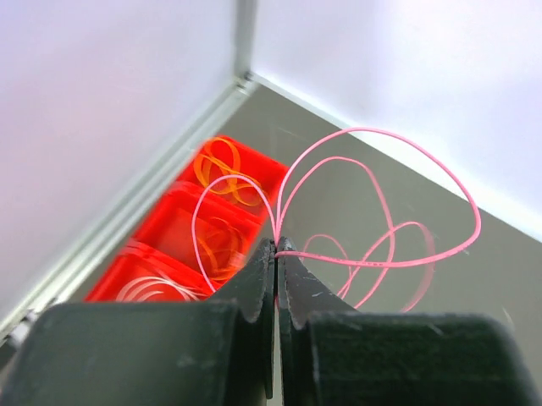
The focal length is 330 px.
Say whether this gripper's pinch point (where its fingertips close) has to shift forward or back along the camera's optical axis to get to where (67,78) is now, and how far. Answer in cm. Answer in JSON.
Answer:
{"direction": "forward", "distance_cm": 24.2}

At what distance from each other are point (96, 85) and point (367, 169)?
518 mm

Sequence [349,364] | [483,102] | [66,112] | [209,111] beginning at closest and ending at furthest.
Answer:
[349,364]
[66,112]
[483,102]
[209,111]

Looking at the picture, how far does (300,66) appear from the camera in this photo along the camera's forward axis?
2.317ft

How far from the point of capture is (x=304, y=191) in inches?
25.90

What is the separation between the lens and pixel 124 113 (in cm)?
51.4

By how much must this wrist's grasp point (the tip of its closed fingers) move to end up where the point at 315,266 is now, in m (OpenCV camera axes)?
(0.071, 0.093, 0.445)

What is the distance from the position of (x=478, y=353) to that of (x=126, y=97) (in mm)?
558

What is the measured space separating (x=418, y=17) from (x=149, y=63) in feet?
1.41

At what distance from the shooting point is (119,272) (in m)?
0.50

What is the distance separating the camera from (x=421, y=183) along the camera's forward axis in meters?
0.71

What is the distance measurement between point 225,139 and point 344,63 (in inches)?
11.16

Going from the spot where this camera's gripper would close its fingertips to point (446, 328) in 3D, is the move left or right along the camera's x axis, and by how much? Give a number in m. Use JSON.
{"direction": "right", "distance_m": 0.016}

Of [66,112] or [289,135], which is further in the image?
[289,135]

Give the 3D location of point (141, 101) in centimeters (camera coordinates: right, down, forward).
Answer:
(-21.7, -16.7, 53.6)

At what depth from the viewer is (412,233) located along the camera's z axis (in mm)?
654

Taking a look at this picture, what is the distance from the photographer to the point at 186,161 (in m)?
0.67

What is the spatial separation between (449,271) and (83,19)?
696mm

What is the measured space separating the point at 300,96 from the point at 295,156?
0.16m

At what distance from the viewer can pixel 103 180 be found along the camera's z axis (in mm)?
562

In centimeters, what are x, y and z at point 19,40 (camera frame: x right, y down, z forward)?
(-25.1, -16.0, 32.1)

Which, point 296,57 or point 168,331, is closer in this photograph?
point 168,331

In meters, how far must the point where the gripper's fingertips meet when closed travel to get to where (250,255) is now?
0.42

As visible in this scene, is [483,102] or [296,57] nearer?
[483,102]

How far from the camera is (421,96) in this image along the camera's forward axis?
2.020 feet

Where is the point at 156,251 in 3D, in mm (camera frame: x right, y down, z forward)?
(-175, 71, 484)

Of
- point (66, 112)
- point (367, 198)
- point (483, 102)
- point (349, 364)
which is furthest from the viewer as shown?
point (367, 198)
